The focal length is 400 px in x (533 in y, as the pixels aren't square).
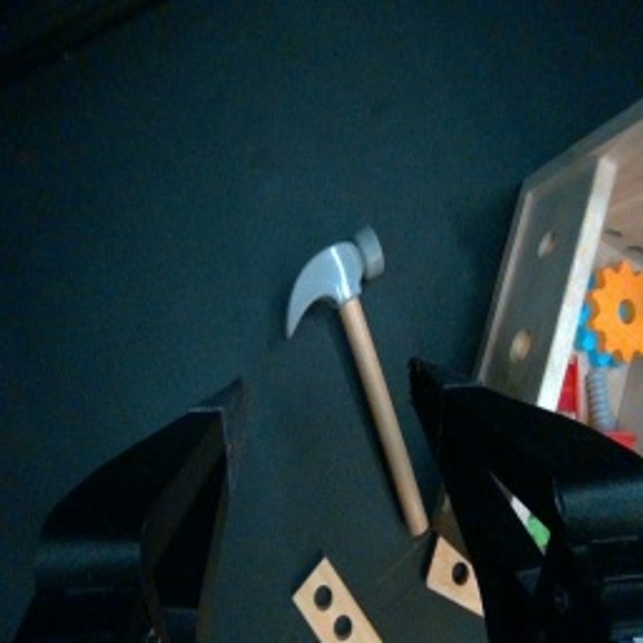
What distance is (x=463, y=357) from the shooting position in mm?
281

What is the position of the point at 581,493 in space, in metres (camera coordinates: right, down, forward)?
(0.047, 0.023, 0.072)

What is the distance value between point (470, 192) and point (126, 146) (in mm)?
243

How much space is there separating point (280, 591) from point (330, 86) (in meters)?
0.265

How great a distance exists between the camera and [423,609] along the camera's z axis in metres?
0.269

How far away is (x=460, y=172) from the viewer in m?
0.288

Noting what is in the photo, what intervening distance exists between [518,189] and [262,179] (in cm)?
18.9

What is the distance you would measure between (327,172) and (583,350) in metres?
0.201

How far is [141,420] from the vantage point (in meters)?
0.257

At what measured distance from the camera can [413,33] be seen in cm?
29.0

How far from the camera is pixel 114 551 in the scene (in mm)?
69

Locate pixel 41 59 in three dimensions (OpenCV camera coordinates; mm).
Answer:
(-188, -134, 261)

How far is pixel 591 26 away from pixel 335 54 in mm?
203

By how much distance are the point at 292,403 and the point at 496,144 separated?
0.207 metres

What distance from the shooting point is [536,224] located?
0.268m

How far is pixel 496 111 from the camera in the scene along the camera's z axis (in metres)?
0.293

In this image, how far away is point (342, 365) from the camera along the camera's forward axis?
0.272 metres

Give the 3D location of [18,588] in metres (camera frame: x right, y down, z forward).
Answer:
(-0.191, 0.125, 0.245)
